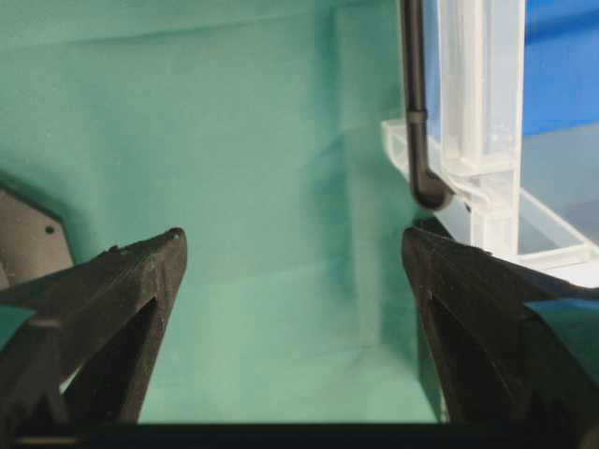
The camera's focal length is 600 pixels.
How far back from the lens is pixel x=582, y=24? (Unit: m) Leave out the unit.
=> 0.350
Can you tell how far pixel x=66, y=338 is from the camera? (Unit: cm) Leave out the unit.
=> 9.7
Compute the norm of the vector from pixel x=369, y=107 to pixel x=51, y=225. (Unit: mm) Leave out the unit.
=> 202
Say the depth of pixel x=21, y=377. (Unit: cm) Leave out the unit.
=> 9.0
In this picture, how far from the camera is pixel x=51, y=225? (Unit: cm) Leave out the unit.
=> 35.2
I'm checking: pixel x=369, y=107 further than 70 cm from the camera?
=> No
